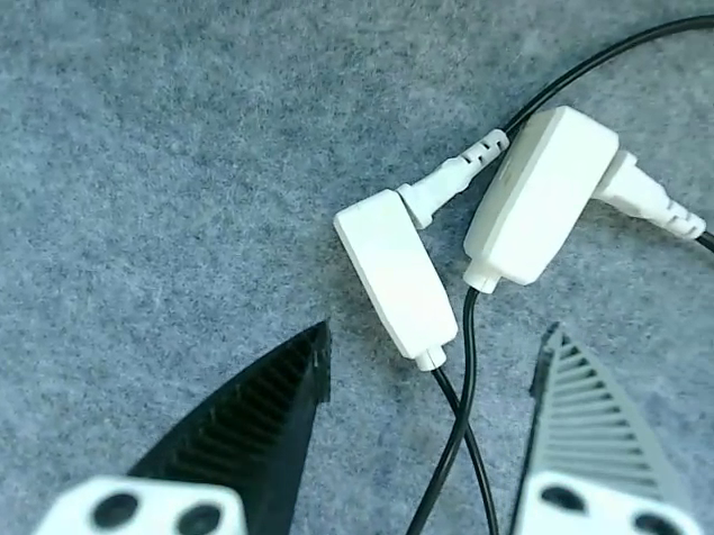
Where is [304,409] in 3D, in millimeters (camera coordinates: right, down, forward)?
(-11, 31, 110)

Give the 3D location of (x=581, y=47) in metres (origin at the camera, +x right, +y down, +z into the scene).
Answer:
(0.069, -0.068, 0.158)

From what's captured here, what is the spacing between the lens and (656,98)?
15.8 centimetres

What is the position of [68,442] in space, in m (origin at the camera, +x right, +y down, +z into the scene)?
(-0.107, 0.065, 0.188)

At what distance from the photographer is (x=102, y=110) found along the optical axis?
0.560 feet

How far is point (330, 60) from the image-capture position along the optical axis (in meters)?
0.163

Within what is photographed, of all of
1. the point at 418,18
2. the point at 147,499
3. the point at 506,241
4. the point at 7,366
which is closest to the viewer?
the point at 147,499

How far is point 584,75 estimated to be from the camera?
159 millimetres

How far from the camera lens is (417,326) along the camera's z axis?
0.473 ft

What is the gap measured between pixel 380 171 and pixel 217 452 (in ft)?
0.349

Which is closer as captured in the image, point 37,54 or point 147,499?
point 147,499

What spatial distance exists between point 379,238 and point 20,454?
0.161 m

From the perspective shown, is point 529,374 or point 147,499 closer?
point 147,499

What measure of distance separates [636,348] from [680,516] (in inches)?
4.28

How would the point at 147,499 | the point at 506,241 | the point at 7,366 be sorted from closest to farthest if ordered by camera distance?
the point at 147,499, the point at 506,241, the point at 7,366

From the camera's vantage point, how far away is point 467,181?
151 millimetres

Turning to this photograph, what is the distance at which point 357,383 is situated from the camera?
0.581ft

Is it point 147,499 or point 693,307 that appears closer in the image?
point 147,499

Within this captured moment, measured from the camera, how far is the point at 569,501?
7.5 cm

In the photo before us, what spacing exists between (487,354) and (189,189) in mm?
115

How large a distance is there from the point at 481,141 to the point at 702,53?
7.4 centimetres

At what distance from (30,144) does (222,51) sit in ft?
0.242

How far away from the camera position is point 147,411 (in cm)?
18.4
